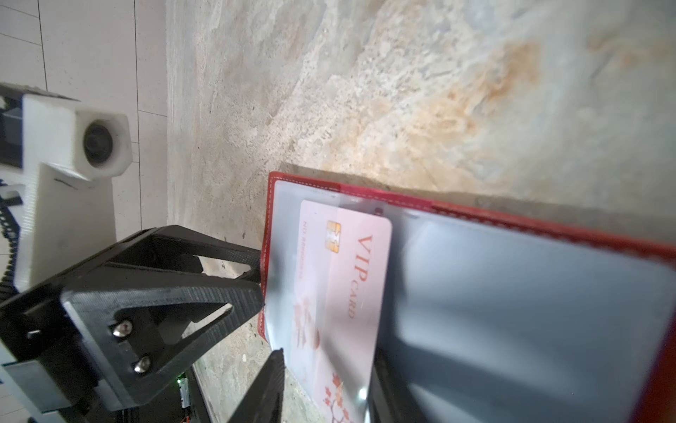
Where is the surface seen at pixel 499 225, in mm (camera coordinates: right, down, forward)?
(47, -1, 63)

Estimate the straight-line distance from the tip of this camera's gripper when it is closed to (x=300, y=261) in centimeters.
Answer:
4.5

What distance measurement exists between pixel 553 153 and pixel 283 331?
0.135 meters

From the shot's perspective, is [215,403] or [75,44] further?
[75,44]

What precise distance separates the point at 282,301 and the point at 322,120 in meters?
0.095

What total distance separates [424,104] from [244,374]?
0.773 feet

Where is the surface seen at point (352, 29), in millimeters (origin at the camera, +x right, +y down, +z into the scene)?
(11, -80, 103)

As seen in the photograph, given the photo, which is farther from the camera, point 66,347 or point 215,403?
point 215,403

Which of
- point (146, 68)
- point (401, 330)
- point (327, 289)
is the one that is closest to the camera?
point (401, 330)

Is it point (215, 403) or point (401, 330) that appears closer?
point (401, 330)

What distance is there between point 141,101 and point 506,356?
2.170 feet

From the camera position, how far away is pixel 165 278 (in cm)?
12.0

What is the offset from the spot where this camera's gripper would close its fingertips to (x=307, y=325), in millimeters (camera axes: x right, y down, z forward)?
(-8, -6, 22)

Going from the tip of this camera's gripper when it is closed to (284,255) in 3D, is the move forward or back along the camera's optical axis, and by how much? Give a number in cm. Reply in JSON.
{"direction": "forward", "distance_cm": 3.9}

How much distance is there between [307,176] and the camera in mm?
131

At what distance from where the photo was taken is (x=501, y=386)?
0.204 ft

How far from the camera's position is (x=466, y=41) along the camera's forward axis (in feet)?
0.229

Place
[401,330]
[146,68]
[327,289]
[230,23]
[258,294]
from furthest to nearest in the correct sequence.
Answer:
[146,68], [230,23], [258,294], [327,289], [401,330]

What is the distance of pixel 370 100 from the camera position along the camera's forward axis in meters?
0.097

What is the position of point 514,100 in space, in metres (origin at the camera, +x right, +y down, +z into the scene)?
(0.049, -0.031, 0.062)

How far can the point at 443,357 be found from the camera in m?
0.073

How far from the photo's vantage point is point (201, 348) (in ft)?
0.413

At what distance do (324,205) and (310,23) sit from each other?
9.3 cm

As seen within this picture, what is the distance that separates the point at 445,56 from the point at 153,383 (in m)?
0.181

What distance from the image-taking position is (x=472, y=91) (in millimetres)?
69

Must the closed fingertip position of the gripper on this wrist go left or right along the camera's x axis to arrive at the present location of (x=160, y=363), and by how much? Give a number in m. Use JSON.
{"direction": "left", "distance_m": 0.084}

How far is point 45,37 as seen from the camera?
40.4 cm
